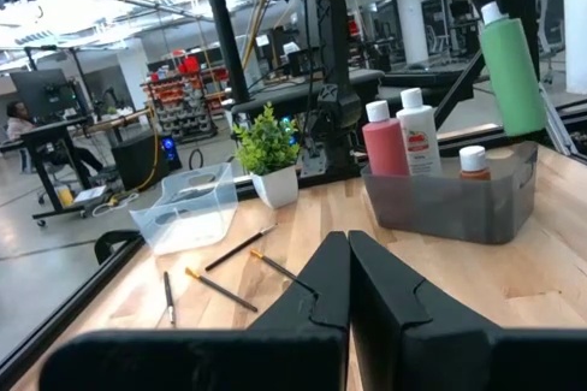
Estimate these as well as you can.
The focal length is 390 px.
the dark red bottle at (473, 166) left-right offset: 173 mm to the right
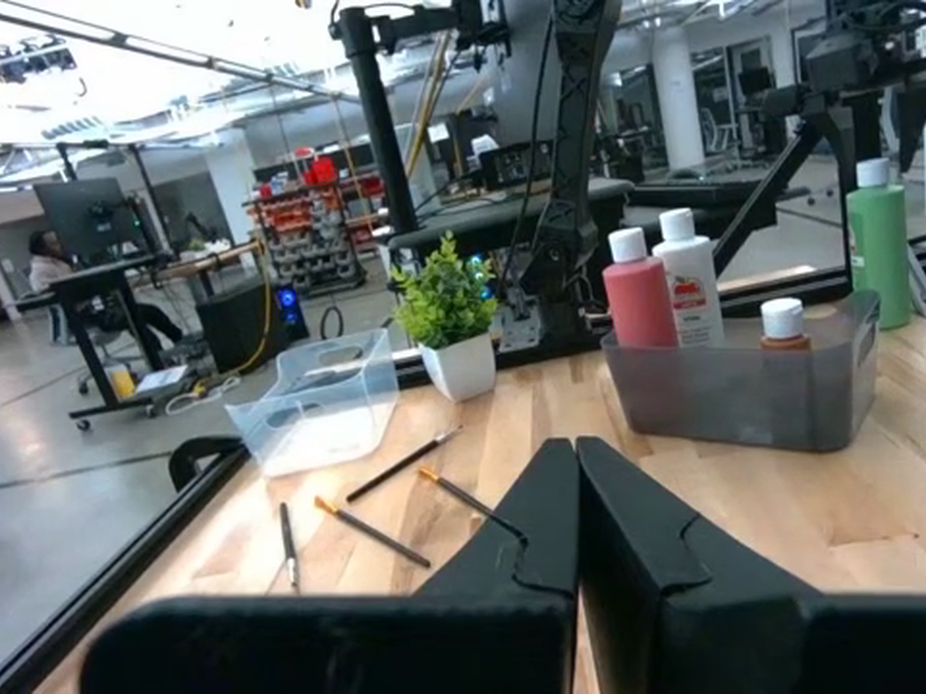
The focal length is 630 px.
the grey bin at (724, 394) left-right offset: 142 mm to the right
